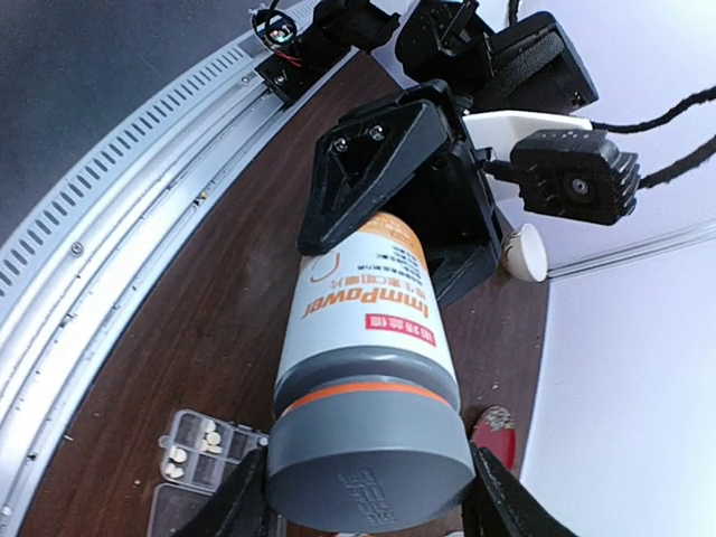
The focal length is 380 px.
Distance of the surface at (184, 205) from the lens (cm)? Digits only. 33.2
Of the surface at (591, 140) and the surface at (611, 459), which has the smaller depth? surface at (591, 140)
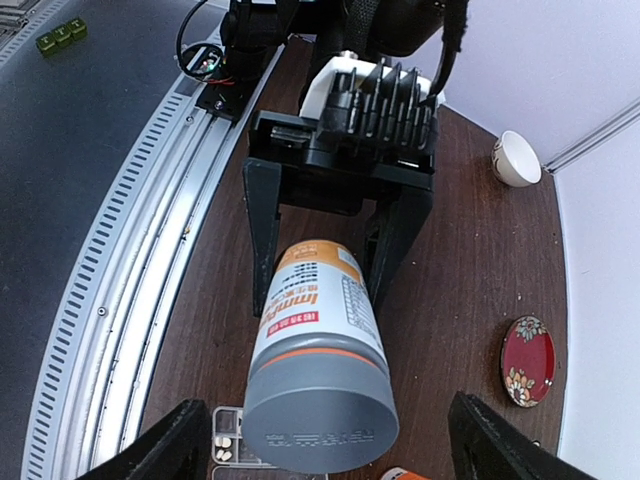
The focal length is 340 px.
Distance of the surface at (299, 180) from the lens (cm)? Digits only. 18.7
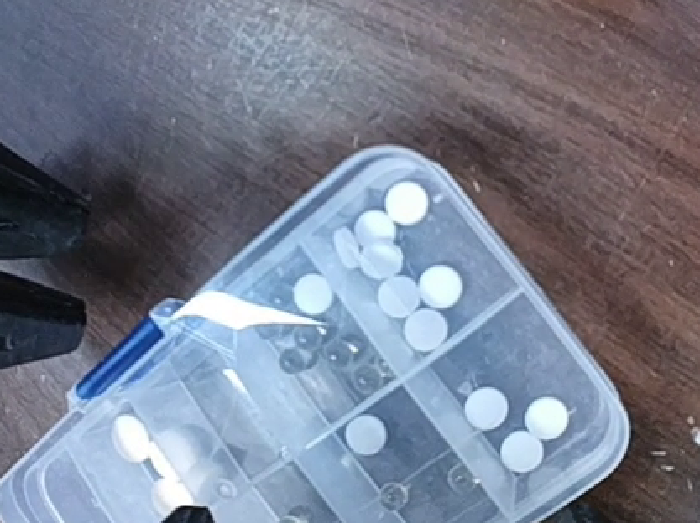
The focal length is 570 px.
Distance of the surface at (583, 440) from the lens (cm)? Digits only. 9.8
